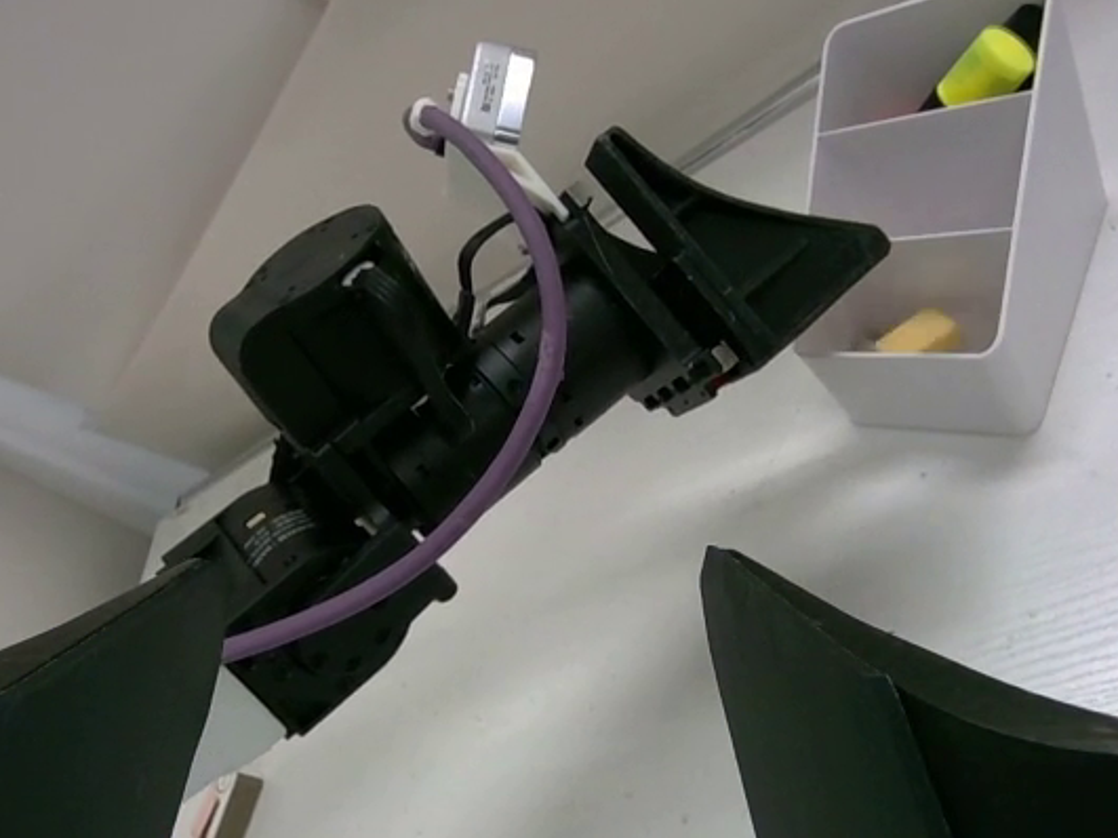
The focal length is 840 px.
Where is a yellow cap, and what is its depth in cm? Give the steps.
Position in the image: (996, 64)
Endpoints: (964, 53), (1004, 93)
Span in pixels = √((1004 - 964)² + (93 - 53)²) = 57 px
Real span ≈ 2.3 cm
Depth = focal length × real span / span in pixels = 840 × 2.3 / 57 = 33.9 cm
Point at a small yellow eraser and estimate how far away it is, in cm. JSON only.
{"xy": [931, 331], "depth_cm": 39.1}
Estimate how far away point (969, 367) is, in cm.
34.7
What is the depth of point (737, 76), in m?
0.63
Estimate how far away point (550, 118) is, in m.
0.65
